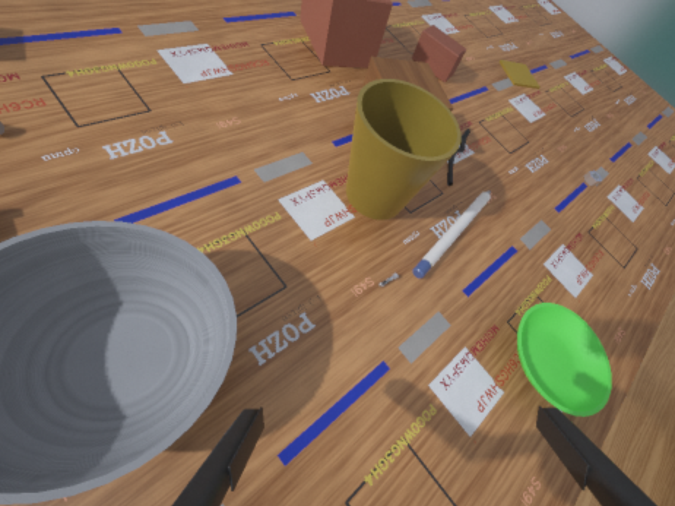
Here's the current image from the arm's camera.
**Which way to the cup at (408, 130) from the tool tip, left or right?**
Right.

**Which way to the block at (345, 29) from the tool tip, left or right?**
Left.

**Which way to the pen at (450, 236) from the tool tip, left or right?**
Right.

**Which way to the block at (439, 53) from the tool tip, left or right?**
Right.

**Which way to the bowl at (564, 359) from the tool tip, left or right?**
Right.

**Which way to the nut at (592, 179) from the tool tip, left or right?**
Right.

